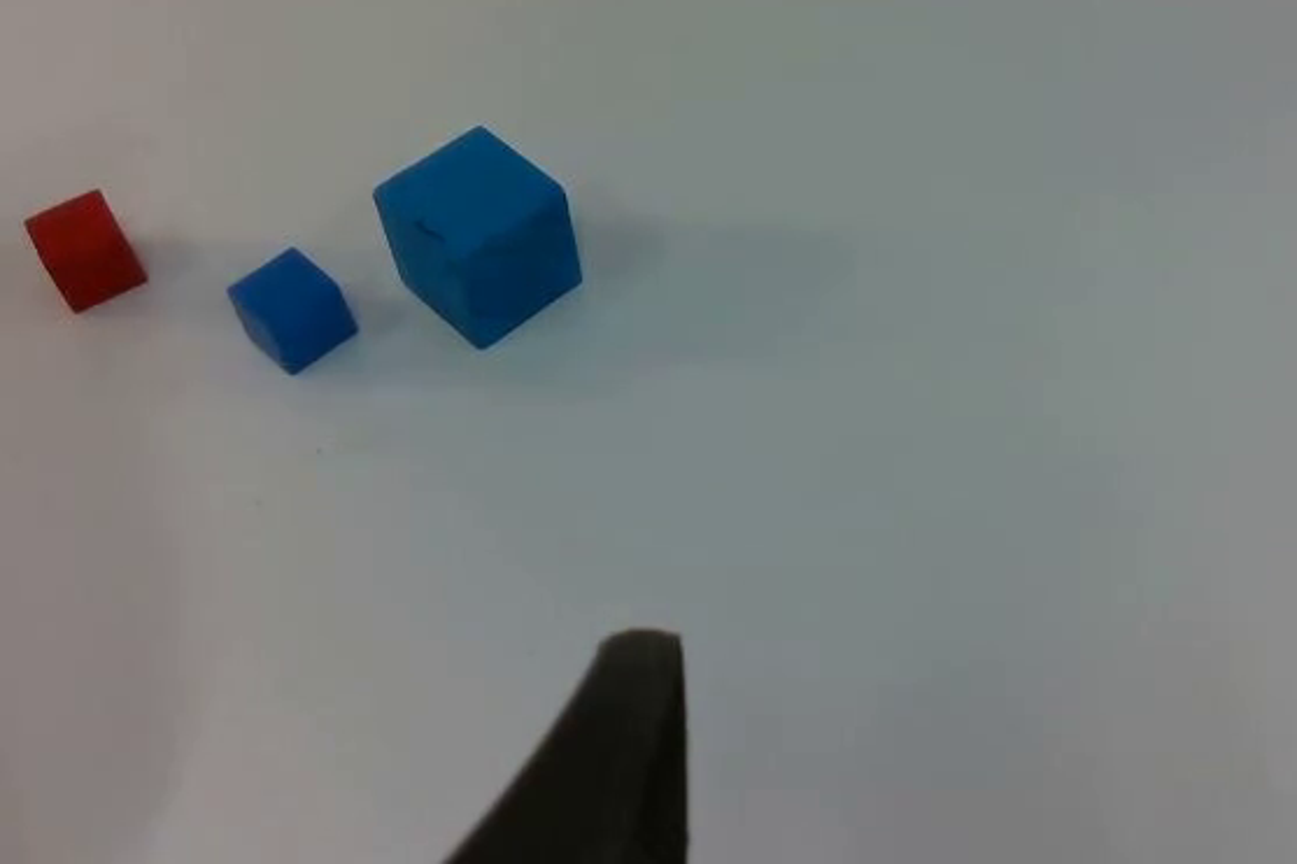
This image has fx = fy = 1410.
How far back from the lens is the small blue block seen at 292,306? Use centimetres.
Seen from the camera, the small blue block seen at 292,306 lies at a depth of 49.5 centimetres.
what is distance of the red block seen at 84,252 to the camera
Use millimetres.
The estimated depth of the red block seen at 84,252 from the camera is 521 millimetres.
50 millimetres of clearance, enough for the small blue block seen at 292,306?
Yes
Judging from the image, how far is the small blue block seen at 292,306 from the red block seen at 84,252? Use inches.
The Euclidean distance from the small blue block seen at 292,306 to the red block seen at 84,252 measures 3.5 inches.
